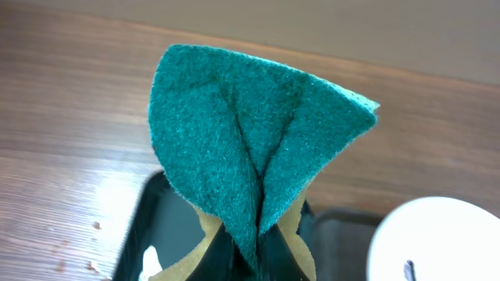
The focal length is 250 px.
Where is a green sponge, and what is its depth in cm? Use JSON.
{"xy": [254, 122], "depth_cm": 8.1}
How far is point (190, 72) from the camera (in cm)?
7.8
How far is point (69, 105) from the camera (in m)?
0.371
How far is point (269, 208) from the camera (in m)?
0.081
